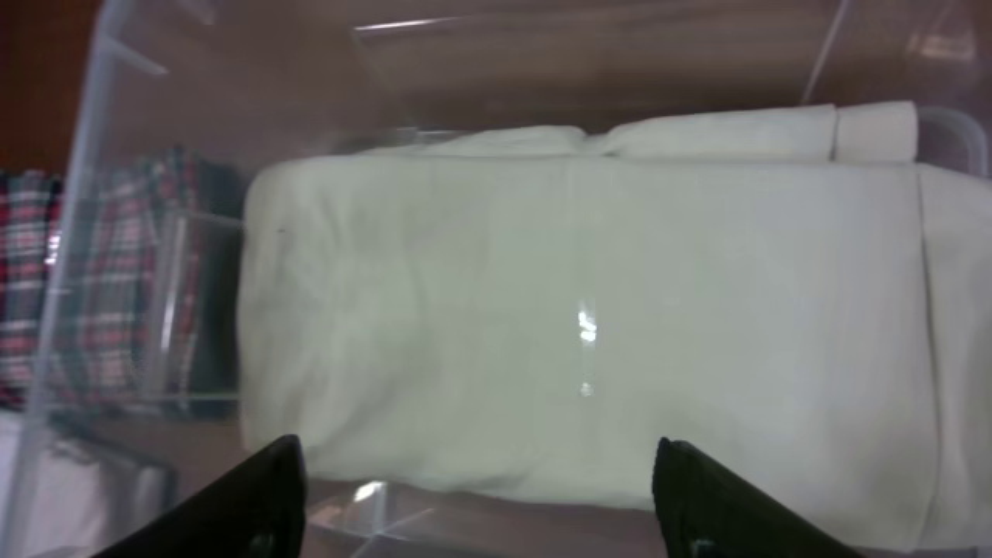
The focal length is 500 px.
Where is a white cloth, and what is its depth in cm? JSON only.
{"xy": [476, 289], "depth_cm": 23.4}
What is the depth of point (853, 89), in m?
0.232
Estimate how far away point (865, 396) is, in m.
0.186
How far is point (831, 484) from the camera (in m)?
0.188
